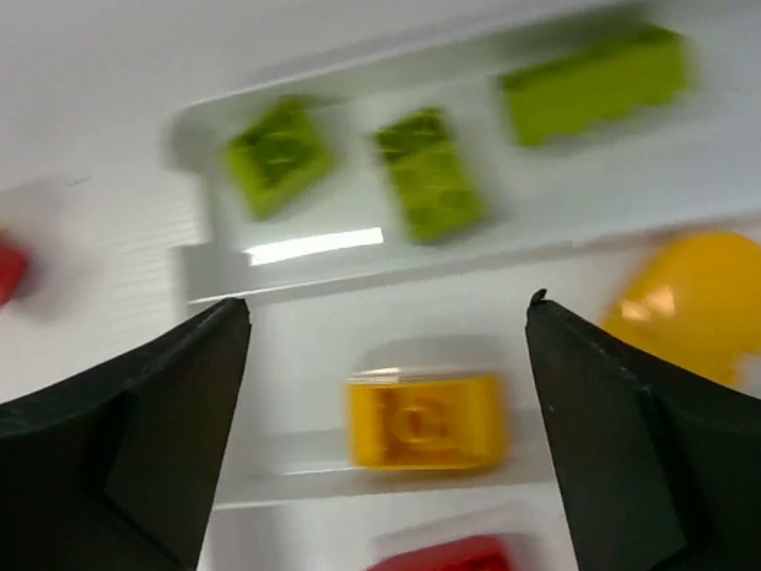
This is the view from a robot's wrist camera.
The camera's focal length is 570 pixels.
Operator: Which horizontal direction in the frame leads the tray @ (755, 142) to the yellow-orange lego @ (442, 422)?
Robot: left
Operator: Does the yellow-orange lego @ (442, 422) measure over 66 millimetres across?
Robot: nope
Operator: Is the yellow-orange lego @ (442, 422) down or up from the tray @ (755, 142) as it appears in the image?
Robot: down
